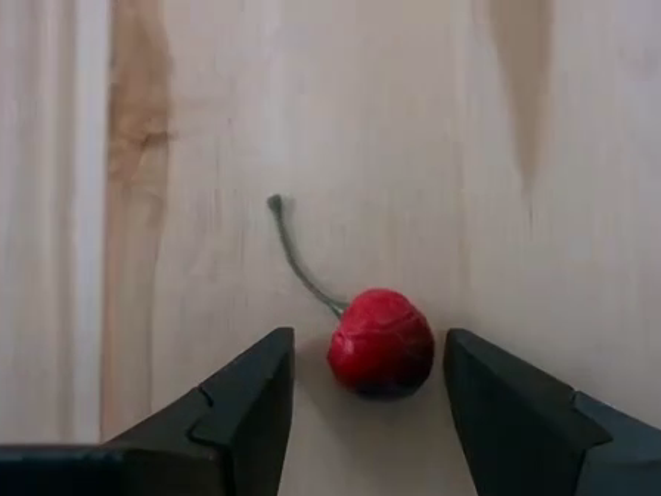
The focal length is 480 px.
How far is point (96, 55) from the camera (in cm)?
12.1
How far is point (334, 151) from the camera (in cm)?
11.9
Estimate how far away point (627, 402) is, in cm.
11.3
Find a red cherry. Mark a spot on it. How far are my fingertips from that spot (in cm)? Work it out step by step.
Where the fingertips would meet: at (380, 354), depth ≈ 11.0 cm
Red cherry: at (379, 340), depth ≈ 10.1 cm
Ahead = object depth - fingertip depth = 10.1 - 11.0 = -0.9 cm
Right of the fingertips ≈ -0.1 cm
Down from the fingertips ≈ -0.4 cm
Distance = sqrt(ahead^2 + right^2 + down^2) = sqrt((-0.9)^2 + (-0.1)^2 + (-0.4)^2) = 1.0 cm
